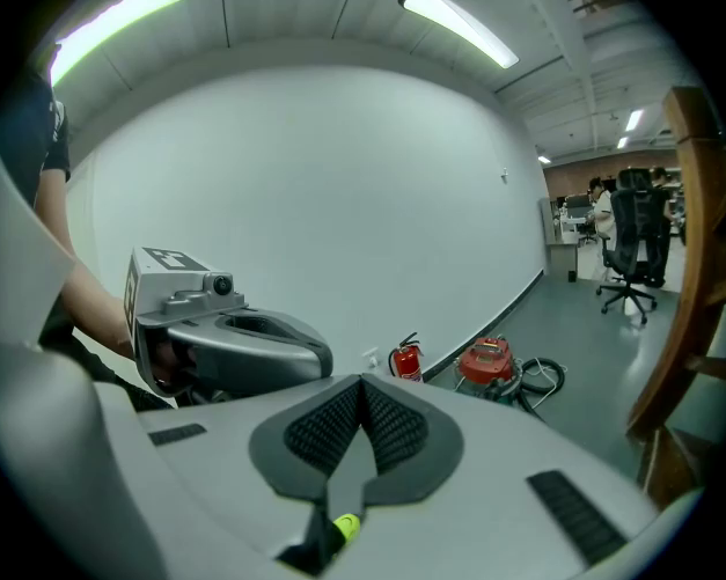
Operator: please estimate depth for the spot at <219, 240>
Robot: 23.0 in
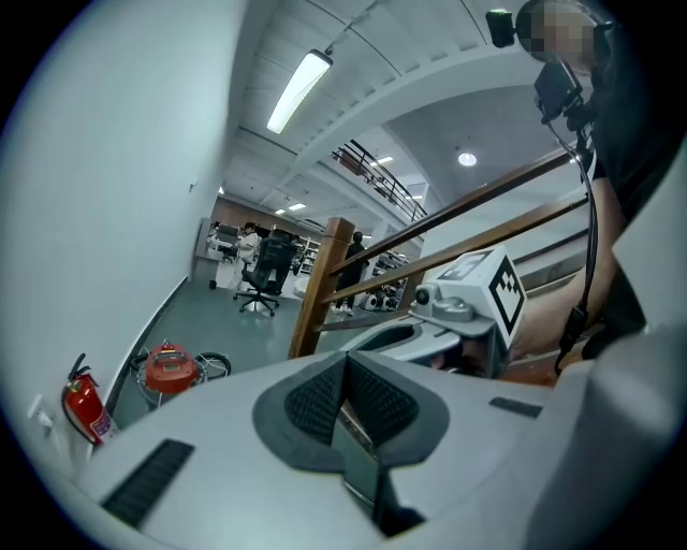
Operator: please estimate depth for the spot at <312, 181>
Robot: 117.7 in
